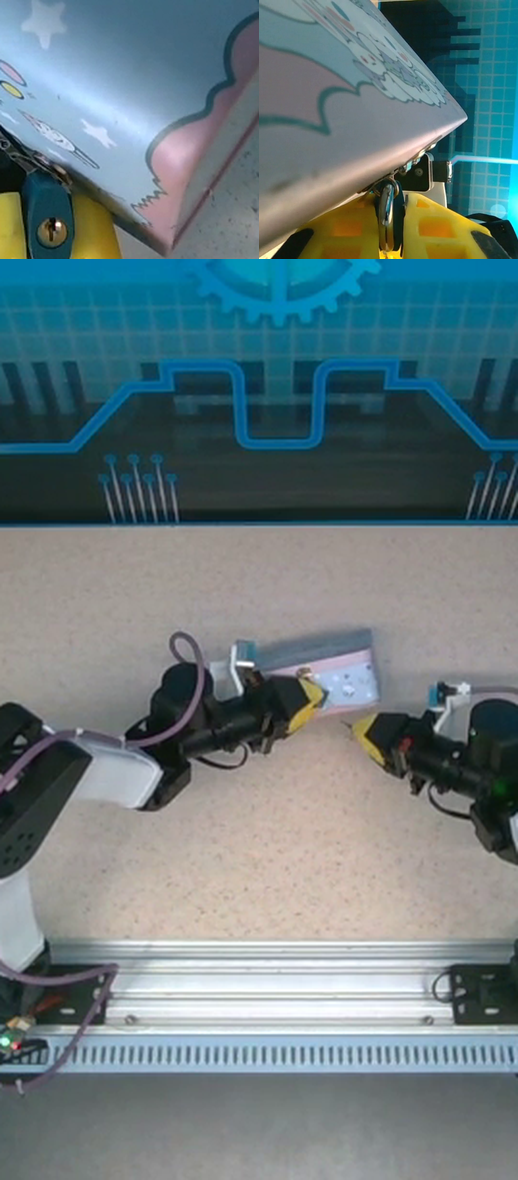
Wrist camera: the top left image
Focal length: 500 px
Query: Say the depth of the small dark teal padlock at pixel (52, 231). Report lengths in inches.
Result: 5.1 inches
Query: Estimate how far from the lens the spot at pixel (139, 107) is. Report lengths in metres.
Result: 0.079 metres
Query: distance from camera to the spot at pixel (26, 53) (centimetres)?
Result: 8.2 centimetres
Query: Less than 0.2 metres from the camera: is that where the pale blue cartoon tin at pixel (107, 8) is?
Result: yes
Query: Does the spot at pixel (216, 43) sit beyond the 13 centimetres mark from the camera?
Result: no
